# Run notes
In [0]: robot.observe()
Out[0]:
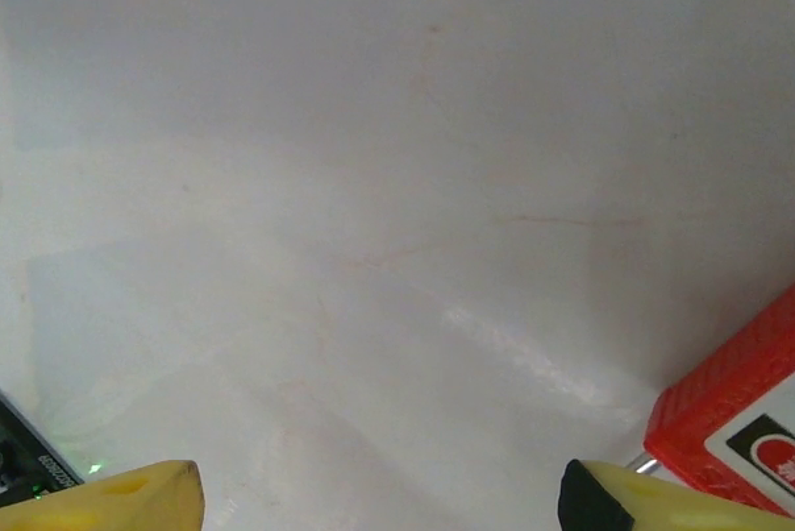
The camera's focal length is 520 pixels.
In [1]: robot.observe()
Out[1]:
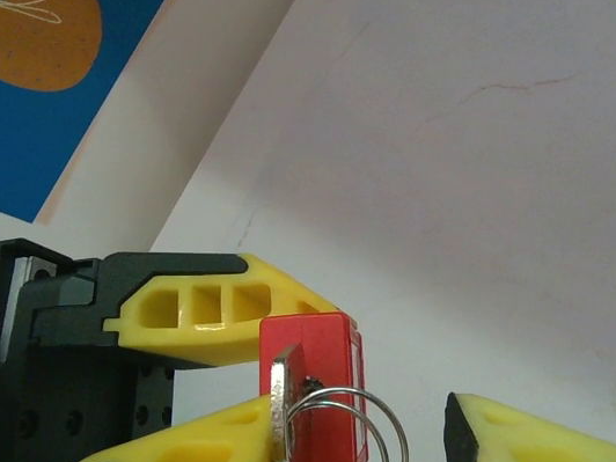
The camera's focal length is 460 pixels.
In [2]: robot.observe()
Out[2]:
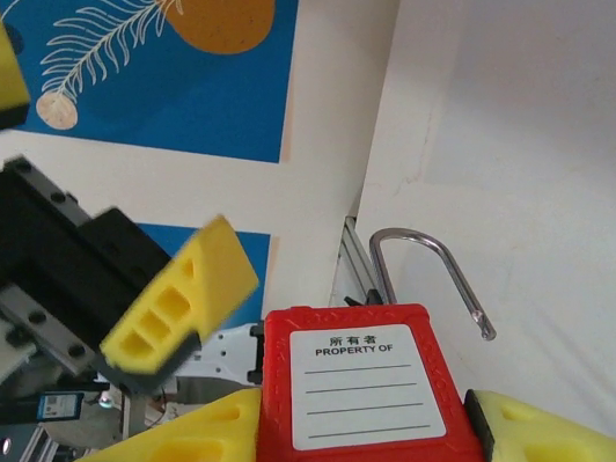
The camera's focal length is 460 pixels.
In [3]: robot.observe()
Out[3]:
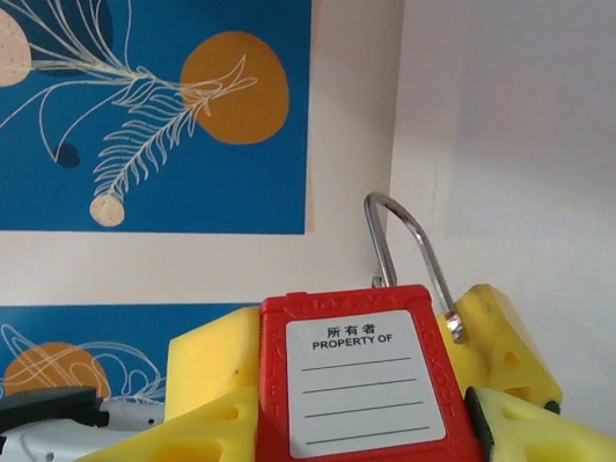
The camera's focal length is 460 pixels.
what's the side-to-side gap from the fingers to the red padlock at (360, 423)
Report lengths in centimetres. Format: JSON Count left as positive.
{"left_cm": 0.2}
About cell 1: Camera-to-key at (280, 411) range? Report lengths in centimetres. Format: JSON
{"result_cm": 8.0}
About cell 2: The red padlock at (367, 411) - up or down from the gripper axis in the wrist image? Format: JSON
{"result": "up"}
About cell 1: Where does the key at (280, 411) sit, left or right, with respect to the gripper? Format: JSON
{"result": "left"}
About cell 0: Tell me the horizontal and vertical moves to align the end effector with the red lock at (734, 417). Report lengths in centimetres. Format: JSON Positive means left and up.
{"left_cm": -5.7, "up_cm": 1.8}
